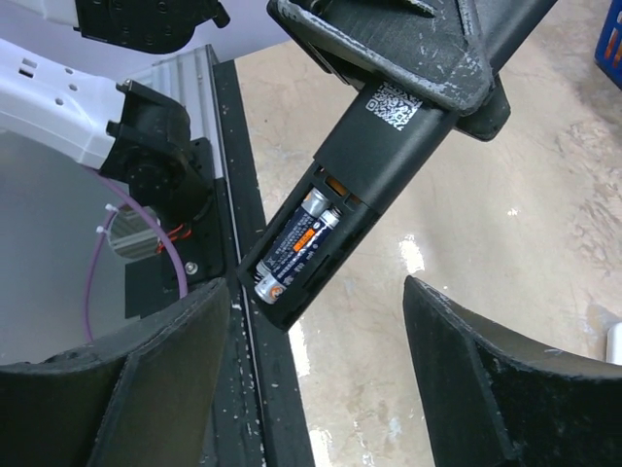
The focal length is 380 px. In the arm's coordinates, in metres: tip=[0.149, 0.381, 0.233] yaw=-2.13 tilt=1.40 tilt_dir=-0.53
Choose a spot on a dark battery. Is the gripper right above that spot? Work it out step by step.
Dark battery: at (277, 281)
Where the gripper would land: (315, 285)
Gap right in the image ≈ -0.014 m
Gap up in the image ≈ 0.000 m
Image right, in the arm's axes = (cos(yaw), sin(yaw)) = (cos(-2.13), sin(-2.13)) = (-0.531, -0.848)
Image up, in the arm's axes = (-sin(yaw), cos(yaw)) = (0.848, -0.531)
Move = gap right × image right + gap up × image up = -0.014 × (-0.531, -0.848) + 0.000 × (0.848, -0.531) = (0.007, 0.012) m
New position = tip + move = (0.149, 0.381) + (0.007, 0.012) = (0.156, 0.393) m
Distance to move = √(0.007² + 0.012²) = 0.014 m
Lined up (within 0.02 m)? 0.014 < 0.02, so yes
